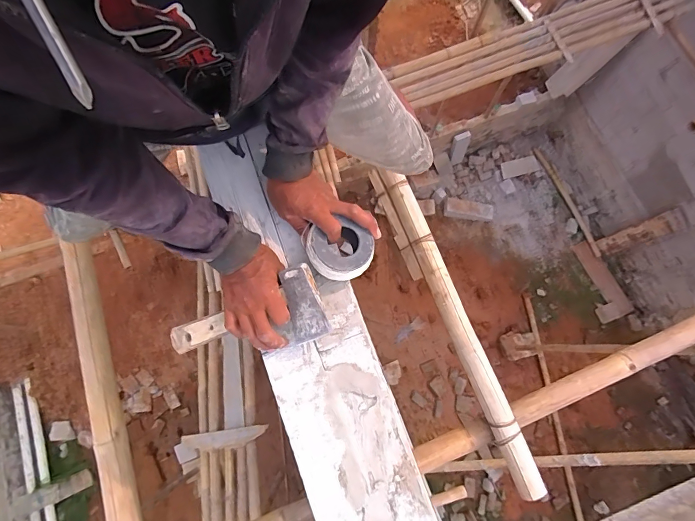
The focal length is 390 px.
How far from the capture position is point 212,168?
0.563m

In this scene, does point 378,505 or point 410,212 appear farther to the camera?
point 410,212

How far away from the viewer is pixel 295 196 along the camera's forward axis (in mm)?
514

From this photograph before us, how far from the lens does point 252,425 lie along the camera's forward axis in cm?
232.8

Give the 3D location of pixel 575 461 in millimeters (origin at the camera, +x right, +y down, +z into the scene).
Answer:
(866, 763, 1529)

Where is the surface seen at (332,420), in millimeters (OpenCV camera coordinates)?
(-20, 213, 530)

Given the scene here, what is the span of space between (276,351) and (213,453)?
2109 millimetres

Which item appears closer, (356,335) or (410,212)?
(356,335)

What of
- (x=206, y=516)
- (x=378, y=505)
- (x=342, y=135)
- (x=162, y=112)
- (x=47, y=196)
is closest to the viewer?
(x=162, y=112)

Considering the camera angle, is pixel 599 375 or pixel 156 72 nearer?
pixel 156 72

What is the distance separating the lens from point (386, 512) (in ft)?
1.722

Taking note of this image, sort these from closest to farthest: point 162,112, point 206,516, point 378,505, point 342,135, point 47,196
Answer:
point 162,112, point 47,196, point 378,505, point 342,135, point 206,516

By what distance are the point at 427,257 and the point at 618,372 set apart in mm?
629

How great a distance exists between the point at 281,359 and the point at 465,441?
2.413 ft

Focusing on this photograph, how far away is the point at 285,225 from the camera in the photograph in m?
0.562

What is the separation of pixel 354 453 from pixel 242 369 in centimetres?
202.9

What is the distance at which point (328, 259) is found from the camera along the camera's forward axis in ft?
1.664

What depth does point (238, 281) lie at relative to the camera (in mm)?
496

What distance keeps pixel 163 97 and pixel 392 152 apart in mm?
495

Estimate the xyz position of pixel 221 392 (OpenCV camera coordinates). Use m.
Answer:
(-0.766, 0.796, 2.379)

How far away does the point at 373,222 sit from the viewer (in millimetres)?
518

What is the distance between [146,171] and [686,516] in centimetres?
141.9

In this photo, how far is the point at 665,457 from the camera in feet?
4.510
